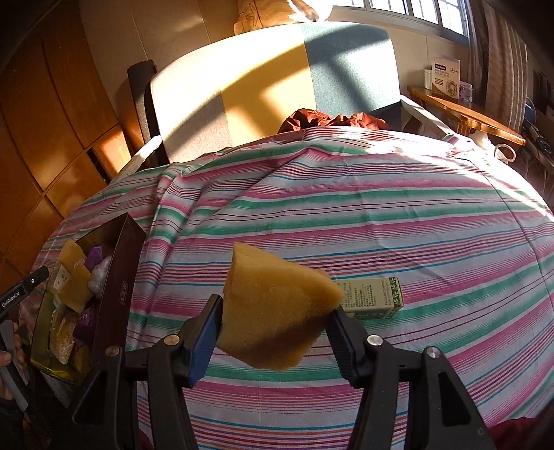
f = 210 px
- Relative to the camera, is the striped bedspread at (x=346, y=215) nearer than the small green-and-white carton at (x=374, y=298)? Answer yes or no.
- No.
- Please give distance of the spot at pixel (x=422, y=331) from the striped bedspread at (x=346, y=215). Report lengths in cm.
- 17.6 cm.
- Give the 3D distance separating the small green-and-white carton at (x=374, y=298) and the dark box at (x=121, y=273). Report lengths in cm.
- 30.7 cm.
- Need depth of the dark box at (x=121, y=273) from the camera. Report lengths in cm.
- 23.9 cm.
- Seen from the camera, which is farther off, the spot at pixel (x=330, y=255) or the spot at pixel (x=422, y=331)?
- The spot at pixel (x=330, y=255).
- which is deeper the spot at pixel (x=440, y=216) or the spot at pixel (x=326, y=306)
- The spot at pixel (x=440, y=216).
